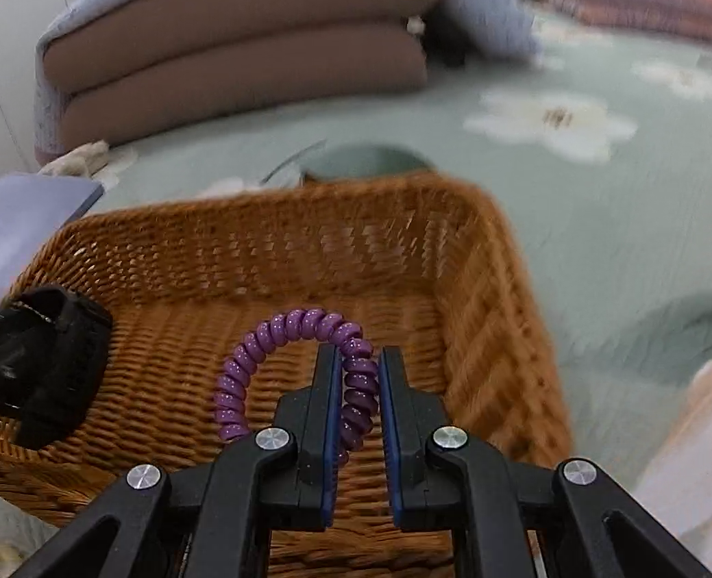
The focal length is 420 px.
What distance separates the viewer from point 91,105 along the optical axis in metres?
0.521

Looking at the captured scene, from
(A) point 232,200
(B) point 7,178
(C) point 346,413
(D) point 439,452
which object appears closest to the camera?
(D) point 439,452

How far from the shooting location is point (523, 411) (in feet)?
0.388

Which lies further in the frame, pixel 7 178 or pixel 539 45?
pixel 539 45

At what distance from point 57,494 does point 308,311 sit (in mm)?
116

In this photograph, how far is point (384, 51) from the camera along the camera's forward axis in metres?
0.481

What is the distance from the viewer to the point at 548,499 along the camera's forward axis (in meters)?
0.067

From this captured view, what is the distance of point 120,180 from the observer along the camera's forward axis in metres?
0.456

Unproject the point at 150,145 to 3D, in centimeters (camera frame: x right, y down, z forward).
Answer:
(-29.8, -20.1, 52.9)

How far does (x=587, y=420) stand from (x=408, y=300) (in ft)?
0.371

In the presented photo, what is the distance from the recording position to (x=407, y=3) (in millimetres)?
459

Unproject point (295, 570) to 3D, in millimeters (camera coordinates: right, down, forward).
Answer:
(-16, 74, 92)

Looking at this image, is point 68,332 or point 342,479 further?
point 342,479

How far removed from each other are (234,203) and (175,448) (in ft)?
0.443

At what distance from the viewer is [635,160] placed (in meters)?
0.314

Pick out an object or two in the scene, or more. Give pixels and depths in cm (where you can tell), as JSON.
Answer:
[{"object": "watch", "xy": [63, 363], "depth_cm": 12.2}, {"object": "purple spiral hair tie", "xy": [286, 332]}, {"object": "brown wicker basket", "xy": [498, 315], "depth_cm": 15.1}]

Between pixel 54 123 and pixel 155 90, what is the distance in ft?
0.808

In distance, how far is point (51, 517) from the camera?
0.341 ft
